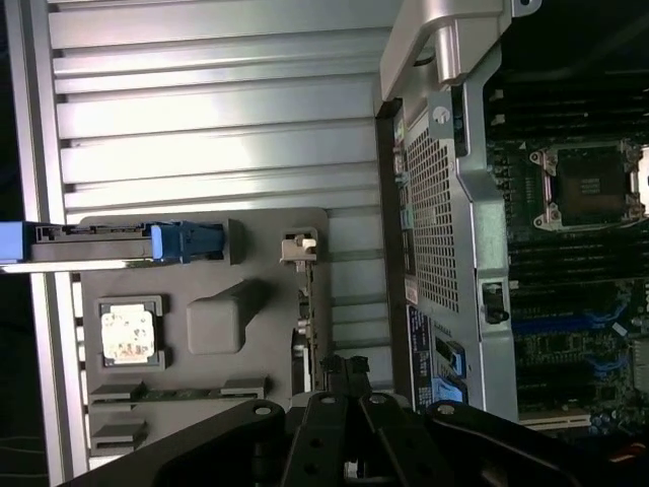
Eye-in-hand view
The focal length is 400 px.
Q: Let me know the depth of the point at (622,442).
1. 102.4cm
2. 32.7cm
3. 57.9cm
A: 2.
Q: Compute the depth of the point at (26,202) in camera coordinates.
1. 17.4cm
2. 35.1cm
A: 2.
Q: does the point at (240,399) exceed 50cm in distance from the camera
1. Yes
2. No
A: 2.
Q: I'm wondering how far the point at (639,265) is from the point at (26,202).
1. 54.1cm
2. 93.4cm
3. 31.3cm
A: 1.
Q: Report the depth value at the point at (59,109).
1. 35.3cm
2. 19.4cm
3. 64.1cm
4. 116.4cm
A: 1.
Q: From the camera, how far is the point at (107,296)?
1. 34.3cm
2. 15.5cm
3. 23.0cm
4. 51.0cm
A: 1.
